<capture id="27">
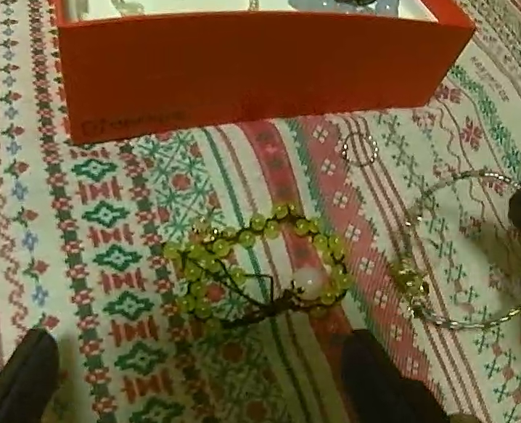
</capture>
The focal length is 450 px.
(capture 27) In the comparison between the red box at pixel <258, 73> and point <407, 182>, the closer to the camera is the red box at pixel <258, 73>.
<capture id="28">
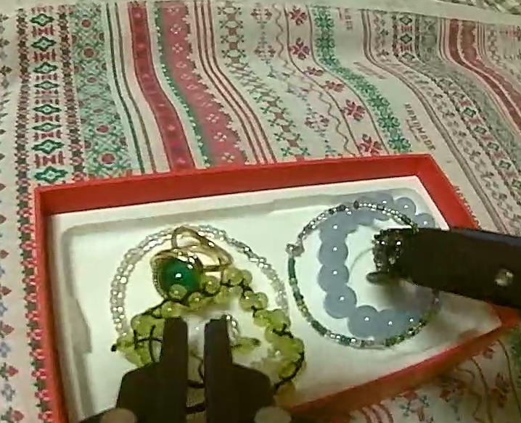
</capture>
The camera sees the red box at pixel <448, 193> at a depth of 0.200 m.
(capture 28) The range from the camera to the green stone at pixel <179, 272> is 0.140 m.
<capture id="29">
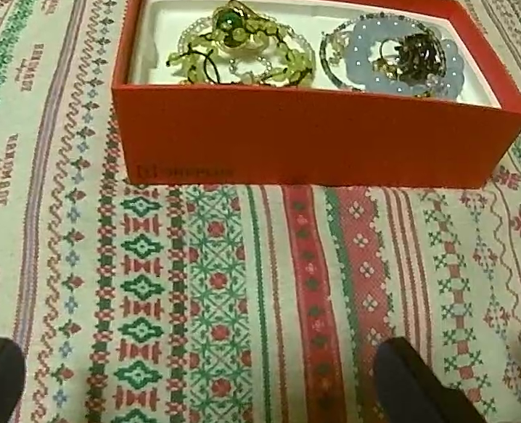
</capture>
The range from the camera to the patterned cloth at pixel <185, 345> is 0.160 m.
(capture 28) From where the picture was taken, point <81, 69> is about 0.276 m away.
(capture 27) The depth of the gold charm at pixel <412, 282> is 0.173 m.
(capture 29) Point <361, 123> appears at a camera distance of 0.172 m.
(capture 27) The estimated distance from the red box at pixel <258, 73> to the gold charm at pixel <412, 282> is 0.102 m.
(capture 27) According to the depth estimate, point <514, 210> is 0.149 m from the camera.
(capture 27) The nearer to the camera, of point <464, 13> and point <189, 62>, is point <189, 62>.
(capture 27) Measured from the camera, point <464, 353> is 0.161 m away.
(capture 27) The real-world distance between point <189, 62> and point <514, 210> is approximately 0.129 m.
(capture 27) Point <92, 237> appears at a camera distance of 0.145 m.
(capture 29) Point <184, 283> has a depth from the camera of 0.173 m.
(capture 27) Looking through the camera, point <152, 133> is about 0.171 m away.
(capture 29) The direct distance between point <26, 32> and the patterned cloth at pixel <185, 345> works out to 0.214 m.
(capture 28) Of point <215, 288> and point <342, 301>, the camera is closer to point <215, 288>.
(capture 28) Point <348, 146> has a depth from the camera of 0.279 m.
